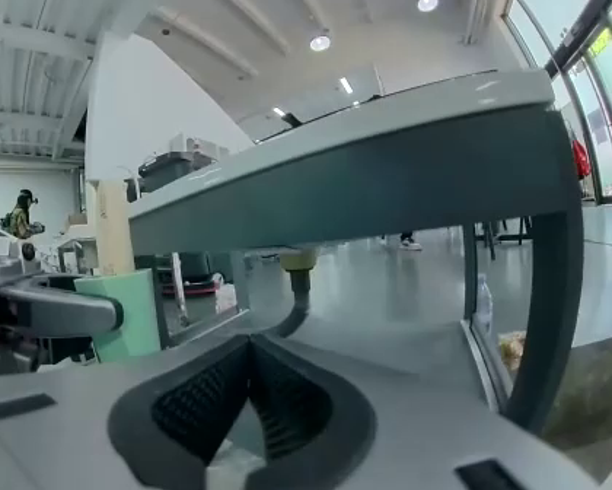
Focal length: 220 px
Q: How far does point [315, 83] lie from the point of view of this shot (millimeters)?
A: That's 5746 millimeters.
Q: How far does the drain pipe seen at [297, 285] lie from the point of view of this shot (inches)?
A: It's 17.4 inches away.
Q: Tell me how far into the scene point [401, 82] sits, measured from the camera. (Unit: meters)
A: 5.122 meters from the camera.
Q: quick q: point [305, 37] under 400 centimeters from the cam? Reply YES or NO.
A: NO.
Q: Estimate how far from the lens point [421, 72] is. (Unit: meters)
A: About 4.781 meters from the camera.
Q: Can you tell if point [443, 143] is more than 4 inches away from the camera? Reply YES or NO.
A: YES.
